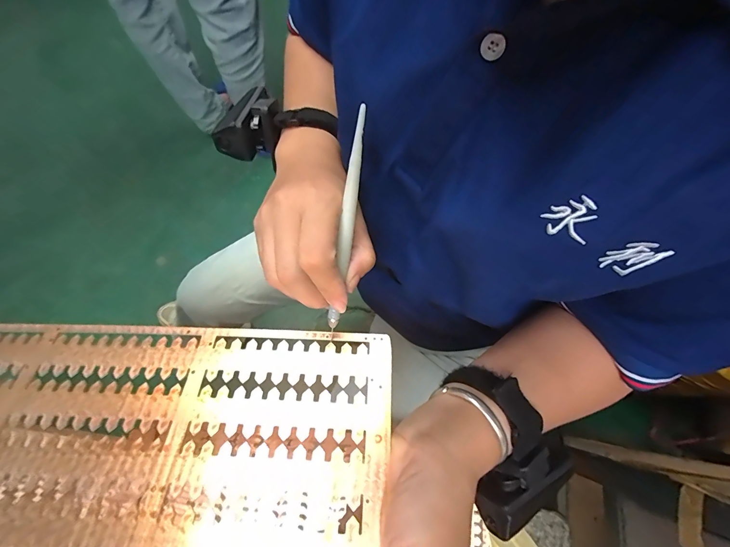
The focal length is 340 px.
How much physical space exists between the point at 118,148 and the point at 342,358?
4.507 feet

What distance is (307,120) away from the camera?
27.5 cm

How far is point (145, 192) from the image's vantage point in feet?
4.055

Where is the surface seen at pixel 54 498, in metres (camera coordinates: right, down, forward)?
(-0.174, 0.125, 0.190)

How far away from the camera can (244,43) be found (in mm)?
816

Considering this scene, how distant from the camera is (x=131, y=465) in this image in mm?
198

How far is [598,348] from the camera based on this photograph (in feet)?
0.837

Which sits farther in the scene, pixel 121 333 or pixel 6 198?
pixel 6 198

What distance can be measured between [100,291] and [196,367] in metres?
1.108

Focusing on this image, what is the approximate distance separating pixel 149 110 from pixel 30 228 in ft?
1.742

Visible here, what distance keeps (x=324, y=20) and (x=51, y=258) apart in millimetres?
1263

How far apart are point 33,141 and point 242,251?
3.646 ft

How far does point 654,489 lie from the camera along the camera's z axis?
0.295m

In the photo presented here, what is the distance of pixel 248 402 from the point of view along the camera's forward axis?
21.7 centimetres

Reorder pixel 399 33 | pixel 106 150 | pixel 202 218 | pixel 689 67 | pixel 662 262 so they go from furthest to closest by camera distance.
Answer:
pixel 106 150 > pixel 202 218 > pixel 399 33 > pixel 662 262 > pixel 689 67

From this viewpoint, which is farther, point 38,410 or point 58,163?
point 58,163

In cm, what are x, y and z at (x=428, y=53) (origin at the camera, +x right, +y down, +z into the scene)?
(3.5, -12.2, 18.8)

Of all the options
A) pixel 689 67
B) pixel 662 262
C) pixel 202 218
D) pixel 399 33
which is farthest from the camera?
pixel 202 218

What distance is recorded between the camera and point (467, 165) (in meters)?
0.199

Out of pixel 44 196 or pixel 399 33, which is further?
pixel 44 196

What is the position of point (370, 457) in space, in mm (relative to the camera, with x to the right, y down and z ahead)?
(3, 108, 200)

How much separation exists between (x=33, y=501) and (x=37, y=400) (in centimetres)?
6.2

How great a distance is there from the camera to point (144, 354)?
0.236 meters
